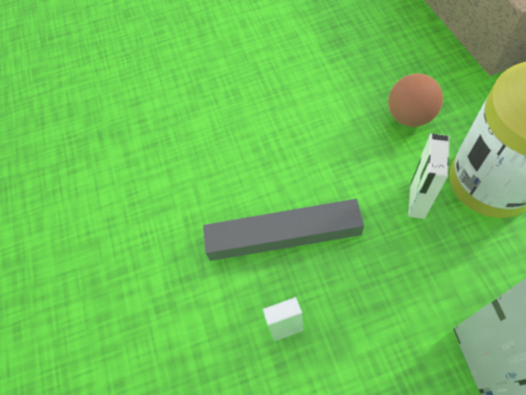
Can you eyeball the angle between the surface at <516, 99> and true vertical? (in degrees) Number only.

35

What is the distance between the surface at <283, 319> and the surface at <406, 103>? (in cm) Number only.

18

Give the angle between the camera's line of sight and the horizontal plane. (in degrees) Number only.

63

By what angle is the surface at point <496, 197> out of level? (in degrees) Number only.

90

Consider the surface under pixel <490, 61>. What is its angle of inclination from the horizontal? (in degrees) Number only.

90

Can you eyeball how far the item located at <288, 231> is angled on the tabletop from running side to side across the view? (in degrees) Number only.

8

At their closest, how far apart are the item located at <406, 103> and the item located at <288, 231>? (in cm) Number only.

7

